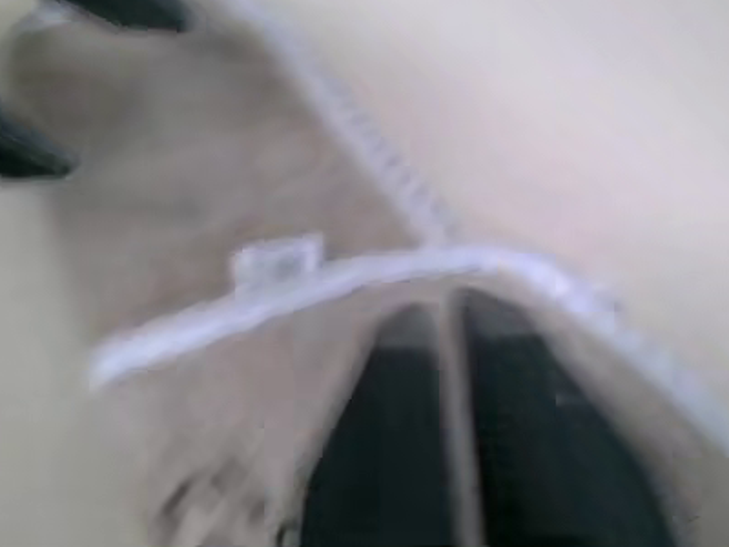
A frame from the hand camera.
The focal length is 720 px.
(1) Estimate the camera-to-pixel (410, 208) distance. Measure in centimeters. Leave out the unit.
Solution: 23.4
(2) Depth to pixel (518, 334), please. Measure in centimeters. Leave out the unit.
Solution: 7.8
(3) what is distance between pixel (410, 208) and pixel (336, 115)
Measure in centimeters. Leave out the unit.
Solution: 5.7
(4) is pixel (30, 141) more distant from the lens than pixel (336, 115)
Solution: No
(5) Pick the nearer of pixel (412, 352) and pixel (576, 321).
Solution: pixel (412, 352)
